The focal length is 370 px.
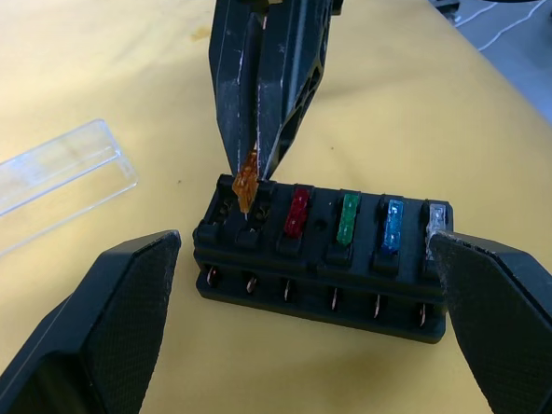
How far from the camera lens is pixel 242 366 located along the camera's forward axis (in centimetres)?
13.5

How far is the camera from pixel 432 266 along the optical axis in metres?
0.120

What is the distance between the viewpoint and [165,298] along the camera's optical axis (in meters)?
0.092

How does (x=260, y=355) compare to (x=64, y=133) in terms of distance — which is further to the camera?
(x=64, y=133)

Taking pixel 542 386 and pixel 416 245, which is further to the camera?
pixel 416 245

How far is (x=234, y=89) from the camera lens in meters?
0.113

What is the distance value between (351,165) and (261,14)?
93mm

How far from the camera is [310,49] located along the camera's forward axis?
0.108 metres

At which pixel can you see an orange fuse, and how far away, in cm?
(244, 185), 11.6 cm

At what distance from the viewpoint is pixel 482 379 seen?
0.254ft

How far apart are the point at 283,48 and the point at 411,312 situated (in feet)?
0.329

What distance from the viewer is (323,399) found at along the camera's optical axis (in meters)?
0.125

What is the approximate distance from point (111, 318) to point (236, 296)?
0.085 meters

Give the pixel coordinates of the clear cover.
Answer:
[36,181]

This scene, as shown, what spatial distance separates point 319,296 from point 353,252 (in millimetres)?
26

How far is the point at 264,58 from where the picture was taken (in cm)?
10.8

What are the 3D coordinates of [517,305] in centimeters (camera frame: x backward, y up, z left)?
(-6.6, -1.8, -4.4)

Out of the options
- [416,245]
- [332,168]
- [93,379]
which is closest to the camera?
[93,379]

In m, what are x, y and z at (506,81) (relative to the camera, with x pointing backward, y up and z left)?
(-0.226, 0.077, -0.141)
